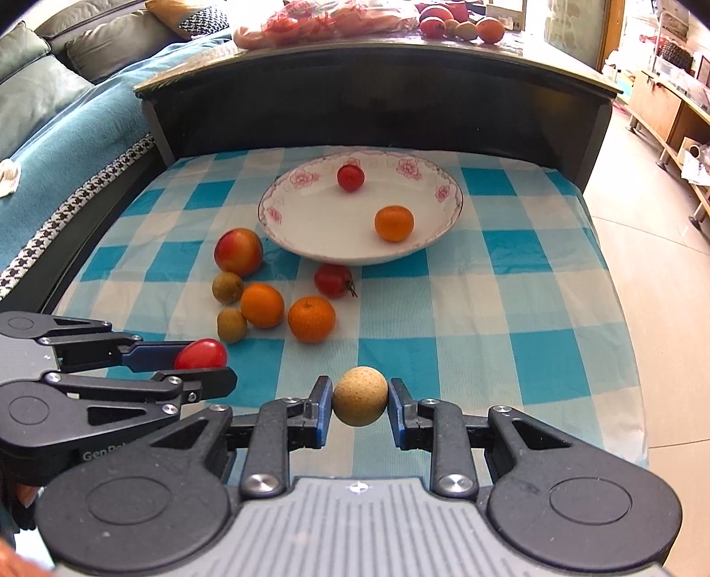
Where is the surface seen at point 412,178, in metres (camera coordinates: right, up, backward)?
(0.054, 0.134, -0.319)

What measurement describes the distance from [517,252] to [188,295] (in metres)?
0.30

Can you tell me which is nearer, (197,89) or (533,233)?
(533,233)

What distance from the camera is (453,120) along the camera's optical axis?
0.33 metres

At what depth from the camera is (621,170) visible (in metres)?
0.84

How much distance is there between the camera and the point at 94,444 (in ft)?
0.24

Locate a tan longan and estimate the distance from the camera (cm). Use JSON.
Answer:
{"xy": [360, 396], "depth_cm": 12.8}

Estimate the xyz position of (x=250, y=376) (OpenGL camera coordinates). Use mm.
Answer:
(-79, -48, -227)

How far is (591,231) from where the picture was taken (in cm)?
27.2

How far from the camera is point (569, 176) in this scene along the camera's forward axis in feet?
1.14

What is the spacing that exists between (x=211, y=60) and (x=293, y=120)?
149 millimetres

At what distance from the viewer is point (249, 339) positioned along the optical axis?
24.5cm

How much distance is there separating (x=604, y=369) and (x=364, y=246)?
0.721 feet

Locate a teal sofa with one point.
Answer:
(53, 146)

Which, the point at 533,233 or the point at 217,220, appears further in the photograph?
the point at 217,220

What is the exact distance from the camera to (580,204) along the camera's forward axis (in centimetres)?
29.8

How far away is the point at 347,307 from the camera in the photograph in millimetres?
255

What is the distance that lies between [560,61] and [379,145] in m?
0.27

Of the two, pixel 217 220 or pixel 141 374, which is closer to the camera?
pixel 141 374
